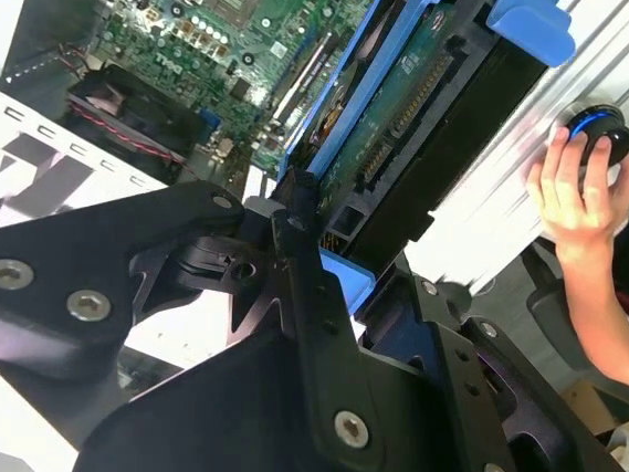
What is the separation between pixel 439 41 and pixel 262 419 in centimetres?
9.2

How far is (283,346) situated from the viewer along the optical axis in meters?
0.080

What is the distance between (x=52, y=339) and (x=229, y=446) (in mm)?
29

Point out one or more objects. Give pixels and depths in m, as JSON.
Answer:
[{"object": "disk", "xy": [411, 109], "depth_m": 0.109}]

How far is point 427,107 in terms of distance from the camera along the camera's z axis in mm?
108

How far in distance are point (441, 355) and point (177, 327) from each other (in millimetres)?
594

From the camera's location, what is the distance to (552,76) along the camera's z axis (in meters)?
0.456

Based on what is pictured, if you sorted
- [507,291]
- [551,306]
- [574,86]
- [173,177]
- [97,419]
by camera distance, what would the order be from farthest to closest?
[507,291], [551,306], [574,86], [173,177], [97,419]

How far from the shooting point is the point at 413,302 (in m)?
0.116

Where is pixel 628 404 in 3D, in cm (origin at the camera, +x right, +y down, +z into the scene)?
(134.9, 72.2, 187.1)

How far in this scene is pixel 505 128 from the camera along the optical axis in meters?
0.485

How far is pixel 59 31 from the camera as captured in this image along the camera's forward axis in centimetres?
33.5

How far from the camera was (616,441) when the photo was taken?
1.823m

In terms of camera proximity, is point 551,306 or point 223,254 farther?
point 551,306

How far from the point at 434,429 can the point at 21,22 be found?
334mm

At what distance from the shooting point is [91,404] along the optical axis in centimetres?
6.4

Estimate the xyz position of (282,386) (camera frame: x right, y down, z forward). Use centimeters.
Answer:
(-0.5, 2.5, 7.4)

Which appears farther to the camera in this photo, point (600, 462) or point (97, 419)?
point (600, 462)
